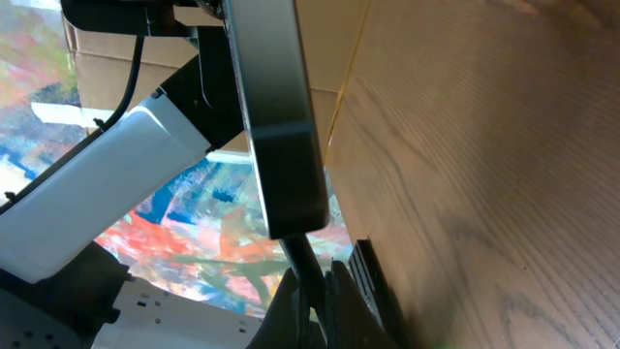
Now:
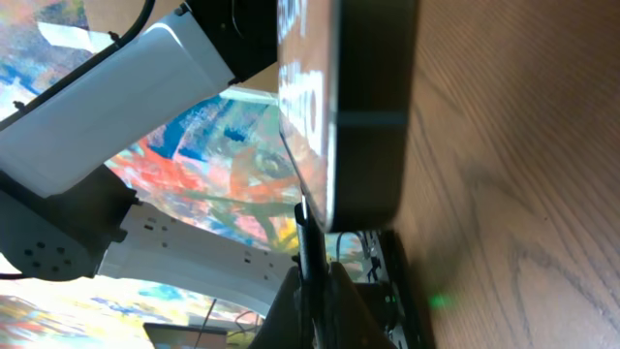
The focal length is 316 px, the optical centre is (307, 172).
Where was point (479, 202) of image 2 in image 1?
[463, 253]
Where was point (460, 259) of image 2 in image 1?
[453, 312]
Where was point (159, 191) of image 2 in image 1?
[147, 258]
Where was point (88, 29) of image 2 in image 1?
[80, 106]
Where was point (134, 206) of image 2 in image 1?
[126, 282]
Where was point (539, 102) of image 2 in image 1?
[501, 159]
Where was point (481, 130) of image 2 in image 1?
[456, 184]
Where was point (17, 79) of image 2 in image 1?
[6, 155]
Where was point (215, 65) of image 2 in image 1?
moved
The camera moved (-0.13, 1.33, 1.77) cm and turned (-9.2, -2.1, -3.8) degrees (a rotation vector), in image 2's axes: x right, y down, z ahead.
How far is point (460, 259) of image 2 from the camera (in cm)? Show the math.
Same point in image 1: (453, 312)
Lens distortion: small
Without the rotation = (453, 312) rotated by (9.2, 2.1, 3.8) degrees = (451, 266)
Parallax in x = 451 - 460 = -9 px, too small to triangulate
Depth ~ 32.9 cm
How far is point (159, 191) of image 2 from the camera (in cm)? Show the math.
Same point in image 1: (147, 258)
Lens distortion: small
Without the rotation = (147, 258) rotated by (9.2, 2.1, 3.8) degrees = (162, 195)
Parallax in y = 195 - 191 = 4 px, too small to triangulate
Depth ~ 107.2 cm
